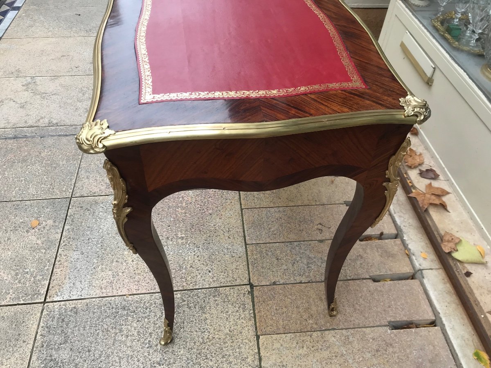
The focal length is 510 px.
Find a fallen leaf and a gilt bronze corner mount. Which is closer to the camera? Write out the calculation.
Fallen leaf: at (430, 196), depth: about 142.8 cm
Gilt bronze corner mount: at (393, 178), depth: about 92.4 cm
Comparison: 92.4 < 142.8
Closer to the camera: gilt bronze corner mount
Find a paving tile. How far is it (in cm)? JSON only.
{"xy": [349, 301], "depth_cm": 124.1}
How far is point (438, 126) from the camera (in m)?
1.505
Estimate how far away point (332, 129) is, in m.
0.836
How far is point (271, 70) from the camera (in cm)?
90.2
